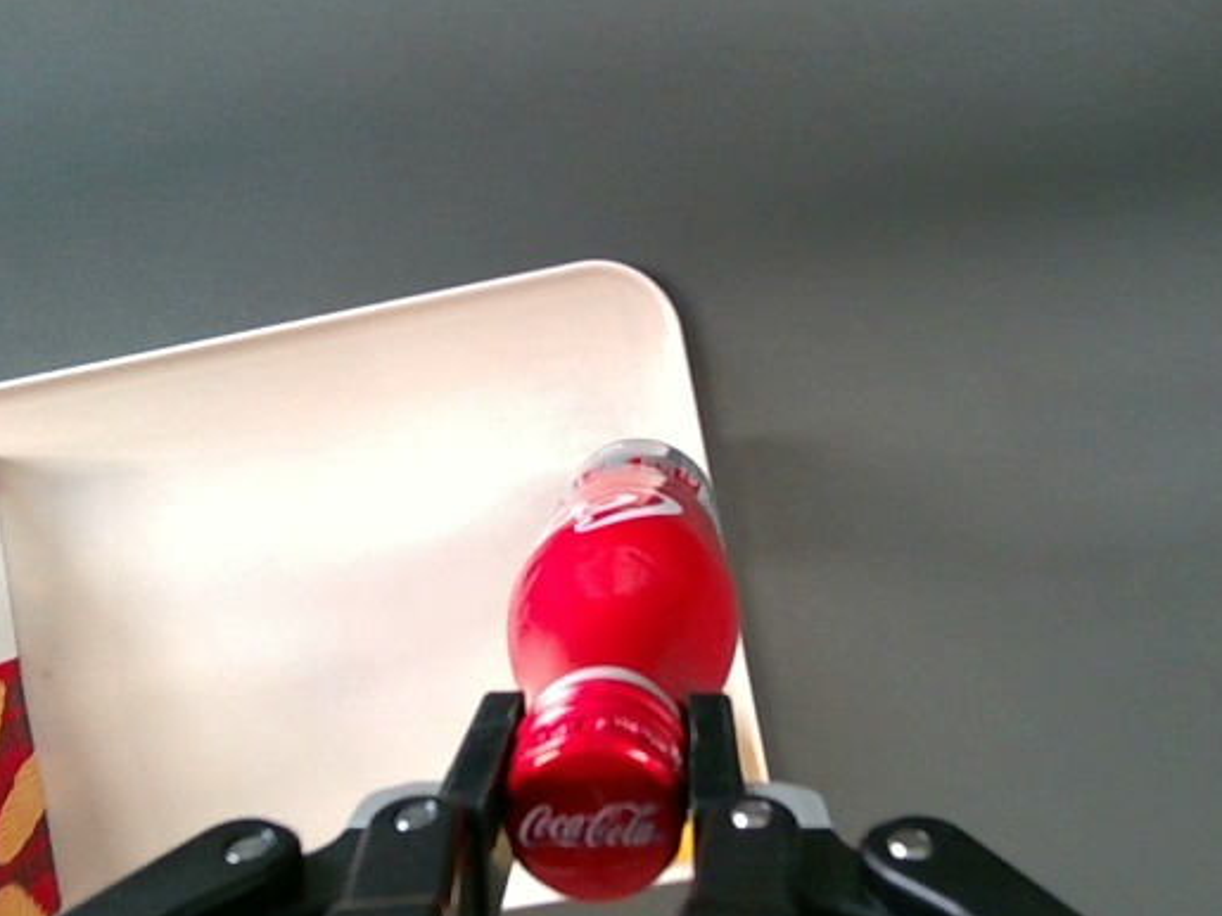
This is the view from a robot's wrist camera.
**Question:** The bottle seen at (622, 606) to the red cap seen at (596, 772), how far (centimeters)? Reply in plain English.
**Answer:** approx 4.6 centimeters

**Question:** the red cap, width
(in centimeters) Reply in plain English.
**Answer:** Just about 2.4 centimeters.

**Question:** Which is at a greater distance from the camera, the red cap or the tray? Reply in plain English.
**Answer:** It's the tray.

**Question:** depth of the bottle
(in centimeters) Reply in plain English.
**Answer:** Close to 16.6 centimeters.

